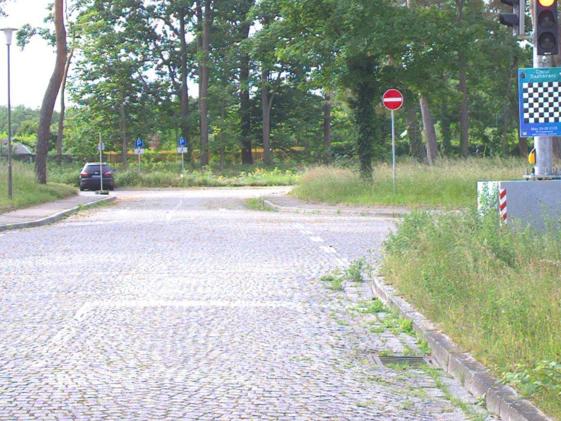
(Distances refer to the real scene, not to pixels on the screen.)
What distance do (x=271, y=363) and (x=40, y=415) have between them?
2922mm

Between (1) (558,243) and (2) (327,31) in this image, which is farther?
(2) (327,31)

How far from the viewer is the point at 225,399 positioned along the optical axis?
1004 cm

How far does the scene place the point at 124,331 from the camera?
1379 centimetres

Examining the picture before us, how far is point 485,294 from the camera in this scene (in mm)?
14352

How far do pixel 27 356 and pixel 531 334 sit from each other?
12.4 feet

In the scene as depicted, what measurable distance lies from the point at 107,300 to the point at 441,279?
11.5 ft

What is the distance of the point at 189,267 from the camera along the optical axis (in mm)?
21457

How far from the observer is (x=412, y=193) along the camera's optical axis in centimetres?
4505

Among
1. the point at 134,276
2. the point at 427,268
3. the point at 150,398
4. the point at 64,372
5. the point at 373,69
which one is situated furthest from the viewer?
the point at 373,69

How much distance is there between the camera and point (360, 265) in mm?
21842

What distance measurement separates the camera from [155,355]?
12072 millimetres

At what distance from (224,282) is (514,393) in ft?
29.9

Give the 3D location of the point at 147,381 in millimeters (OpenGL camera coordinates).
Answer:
(-890, -1139, -10635)

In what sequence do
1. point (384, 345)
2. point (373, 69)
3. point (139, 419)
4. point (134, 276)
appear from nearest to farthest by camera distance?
point (139, 419)
point (384, 345)
point (134, 276)
point (373, 69)

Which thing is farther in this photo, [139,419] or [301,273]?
[301,273]

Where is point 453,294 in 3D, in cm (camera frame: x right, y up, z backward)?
(164, -79, -1509)

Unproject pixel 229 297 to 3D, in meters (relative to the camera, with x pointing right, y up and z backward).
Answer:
(-0.55, -0.94, -17.26)

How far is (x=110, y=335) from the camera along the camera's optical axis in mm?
13390

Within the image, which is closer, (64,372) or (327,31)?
(64,372)

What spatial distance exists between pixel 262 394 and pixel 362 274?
30.5 ft

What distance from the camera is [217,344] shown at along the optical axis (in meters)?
12.8

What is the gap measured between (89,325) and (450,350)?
11.3 ft
